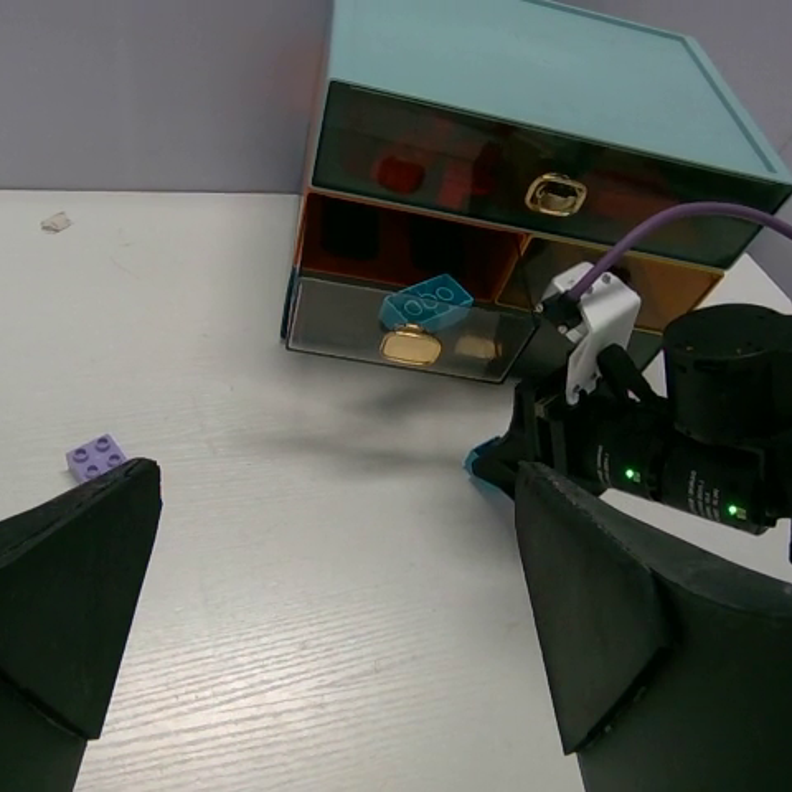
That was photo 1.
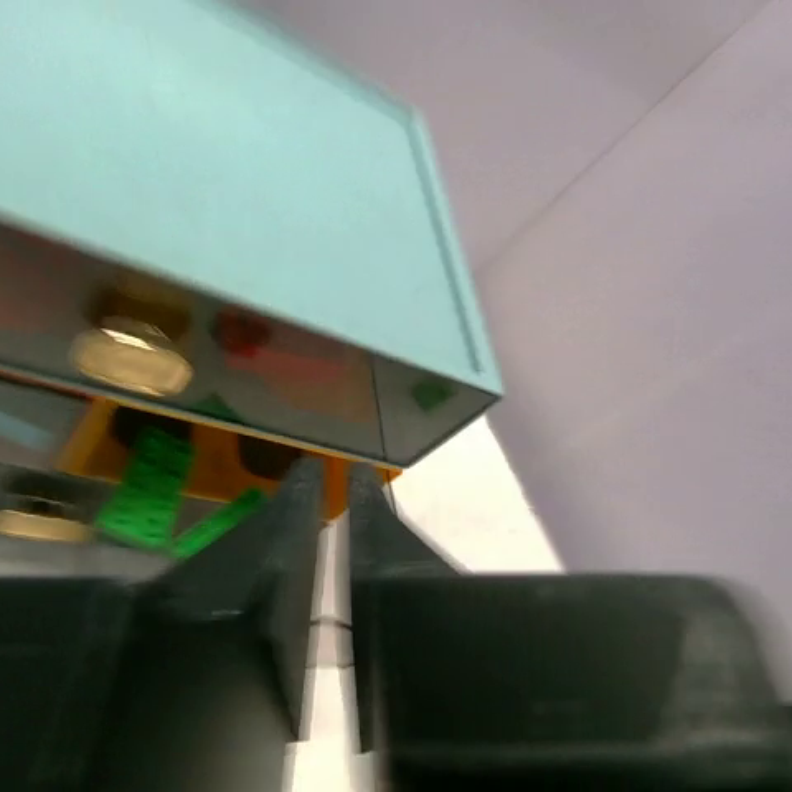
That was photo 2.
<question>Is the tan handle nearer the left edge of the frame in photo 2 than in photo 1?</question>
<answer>yes</answer>
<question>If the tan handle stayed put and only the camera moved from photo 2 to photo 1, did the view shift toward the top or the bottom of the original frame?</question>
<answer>the bottom</answer>
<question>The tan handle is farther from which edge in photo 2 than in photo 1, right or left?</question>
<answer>right</answer>
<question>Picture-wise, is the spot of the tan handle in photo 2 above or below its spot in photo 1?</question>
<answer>below</answer>
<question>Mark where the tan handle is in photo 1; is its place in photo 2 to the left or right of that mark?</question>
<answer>left</answer>
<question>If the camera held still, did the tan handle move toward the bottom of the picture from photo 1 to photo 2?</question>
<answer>yes</answer>
